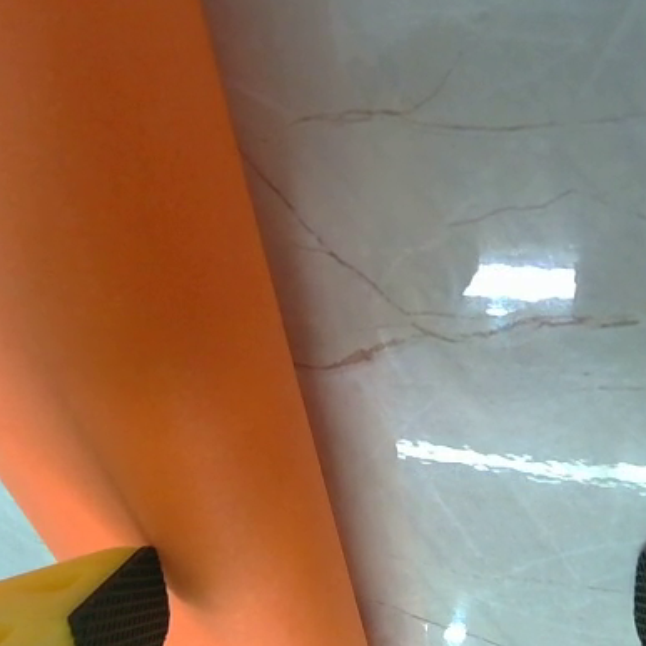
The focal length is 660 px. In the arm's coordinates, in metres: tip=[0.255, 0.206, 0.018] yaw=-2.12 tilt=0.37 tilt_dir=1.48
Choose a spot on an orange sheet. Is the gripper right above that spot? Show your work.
Orange sheet: pixel (64, 257)
Where the gripper would land: (424, 521)
Gap right in the picture ≈ -0.041 m
Gap up in the picture ≈ 0.045 m
Picture right, in the arm's axes = (cos(yaw), sin(yaw)) = (cos(-2.12), sin(-2.12)) = (-0.522, -0.853)
Picture up, in the arm's axes = (-sin(yaw), cos(yaw)) = (0.853, -0.522)
Move = gap right × picture right + gap up × picture up = -0.041 × (-0.522, -0.853) + 0.045 × (0.853, -0.522) = (0.060, 0.011) m
Goal = tip + move = (0.255, 0.206) + (0.060, 0.011) = (0.315, 0.217) m
Distance to move = √(0.060² + 0.011²) = 0.061 m
Lined up (within 0.02 m)? 0.061 ≥ 0.02, so no
